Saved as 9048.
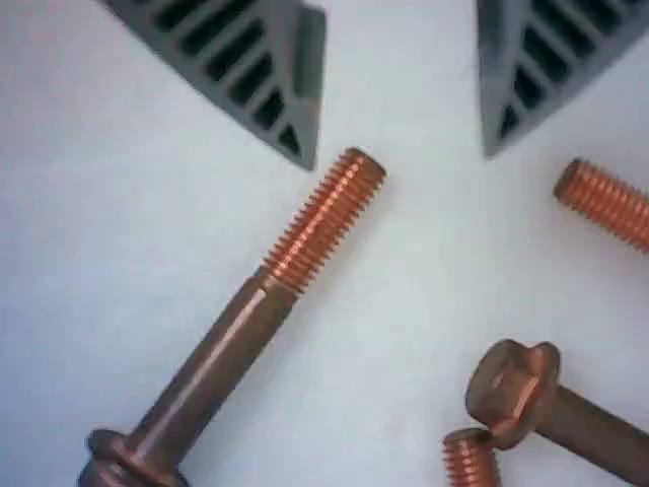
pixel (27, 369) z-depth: 20.4 centimetres
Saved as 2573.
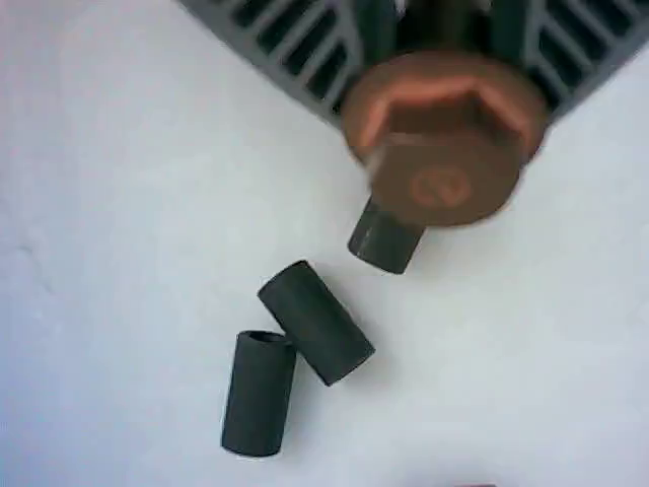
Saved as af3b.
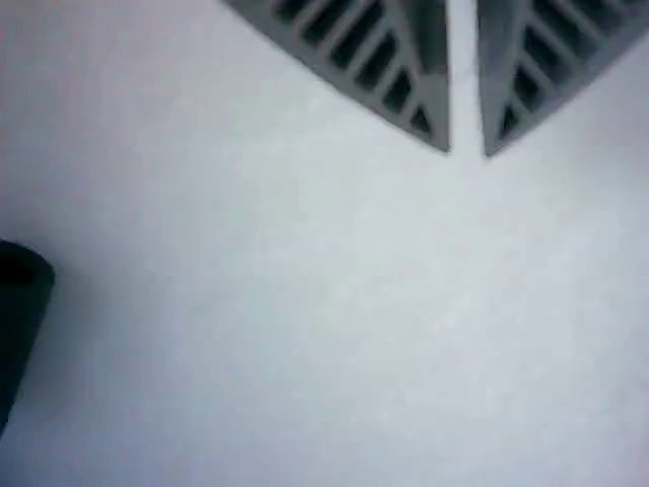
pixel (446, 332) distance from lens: 17.3 centimetres
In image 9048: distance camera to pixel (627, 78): 18.7 centimetres
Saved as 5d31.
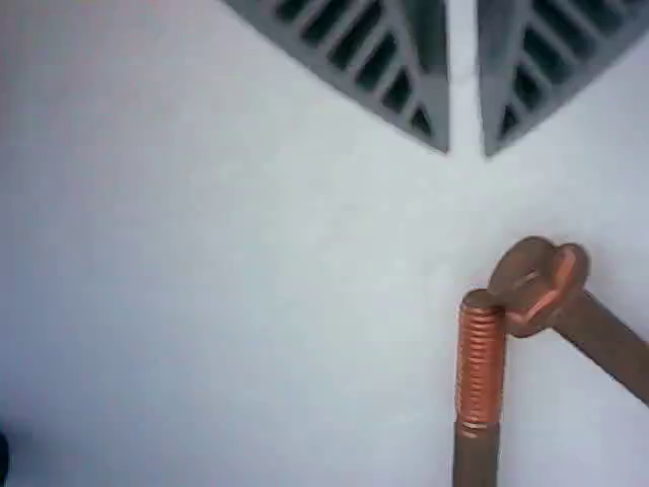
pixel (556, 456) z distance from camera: 16.8 centimetres
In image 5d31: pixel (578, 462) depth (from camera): 16.8 centimetres
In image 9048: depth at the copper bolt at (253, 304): 16.5 centimetres
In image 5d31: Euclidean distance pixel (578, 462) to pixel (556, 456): 0.8 centimetres
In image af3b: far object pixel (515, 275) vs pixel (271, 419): pixel (515, 275)
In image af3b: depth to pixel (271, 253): 18.4 centimetres
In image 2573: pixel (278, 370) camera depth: 24.3 centimetres
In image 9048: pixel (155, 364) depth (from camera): 19.8 centimetres
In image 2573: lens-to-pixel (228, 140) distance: 28.9 centimetres
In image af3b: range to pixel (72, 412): 15.8 centimetres
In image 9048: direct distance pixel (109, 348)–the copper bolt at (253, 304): 8.1 centimetres
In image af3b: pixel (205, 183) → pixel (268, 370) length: 8.4 centimetres
